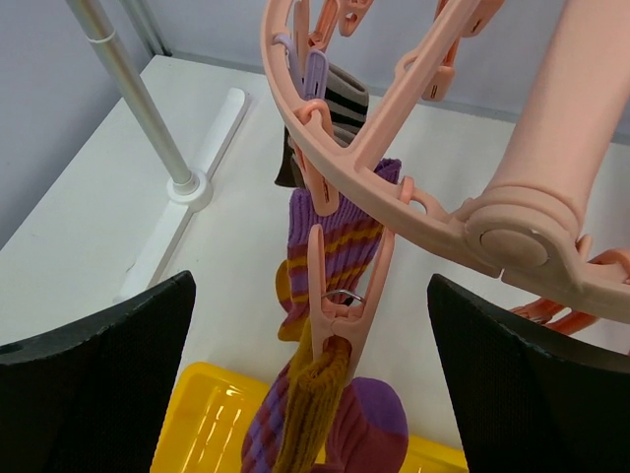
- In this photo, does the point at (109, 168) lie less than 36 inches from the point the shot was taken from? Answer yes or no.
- Yes.
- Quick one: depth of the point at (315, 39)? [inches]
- Depth: 10.0 inches.
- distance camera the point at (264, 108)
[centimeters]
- Close to 59.9 centimeters.
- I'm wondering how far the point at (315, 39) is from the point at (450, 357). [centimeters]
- Just about 21.6 centimeters.
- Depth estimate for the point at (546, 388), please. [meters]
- About 0.073 meters from the camera.
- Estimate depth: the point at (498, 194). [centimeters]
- Somewhere near 9.0 centimeters.
